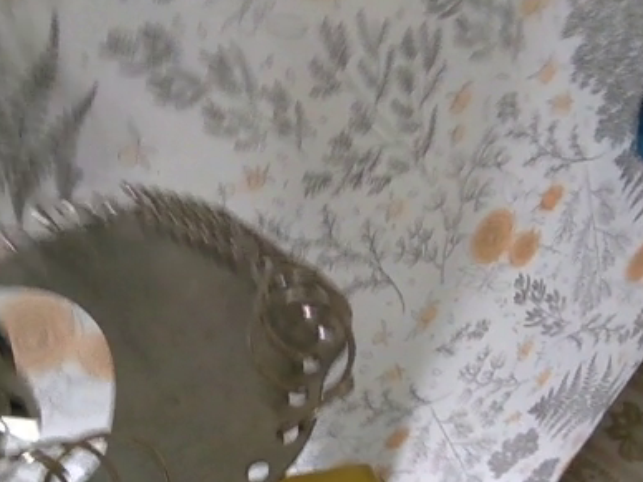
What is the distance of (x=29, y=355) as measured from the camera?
274 millimetres

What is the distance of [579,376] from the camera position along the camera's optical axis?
60.4 cm

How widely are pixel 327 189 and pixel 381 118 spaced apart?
0.149 feet

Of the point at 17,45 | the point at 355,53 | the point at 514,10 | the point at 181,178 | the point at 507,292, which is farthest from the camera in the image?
the point at 507,292

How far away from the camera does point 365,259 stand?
1.223ft

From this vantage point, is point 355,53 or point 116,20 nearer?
point 116,20

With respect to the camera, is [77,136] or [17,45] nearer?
[17,45]

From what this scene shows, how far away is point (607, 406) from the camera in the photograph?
677 mm

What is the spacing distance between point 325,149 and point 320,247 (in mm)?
54

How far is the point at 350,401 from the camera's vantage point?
42.1 centimetres

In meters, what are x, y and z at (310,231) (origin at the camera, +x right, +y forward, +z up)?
(-0.006, 0.341, 0.005)

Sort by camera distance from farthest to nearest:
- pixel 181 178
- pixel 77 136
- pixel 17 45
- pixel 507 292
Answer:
pixel 507 292 > pixel 181 178 > pixel 77 136 > pixel 17 45

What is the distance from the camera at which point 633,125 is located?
47.6cm

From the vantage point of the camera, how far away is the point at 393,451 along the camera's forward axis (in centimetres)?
47.7

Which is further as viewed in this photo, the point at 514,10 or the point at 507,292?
the point at 507,292

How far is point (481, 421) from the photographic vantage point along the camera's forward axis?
0.534 metres

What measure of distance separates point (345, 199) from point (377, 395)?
0.155 m

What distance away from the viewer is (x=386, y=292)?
0.395 m

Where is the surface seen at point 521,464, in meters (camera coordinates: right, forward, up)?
(0.193, 0.616, -0.216)

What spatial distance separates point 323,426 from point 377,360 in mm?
56

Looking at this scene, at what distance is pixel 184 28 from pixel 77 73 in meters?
0.046

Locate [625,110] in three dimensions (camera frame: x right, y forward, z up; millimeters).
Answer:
(207, 462, 88)

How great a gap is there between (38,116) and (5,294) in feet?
0.245
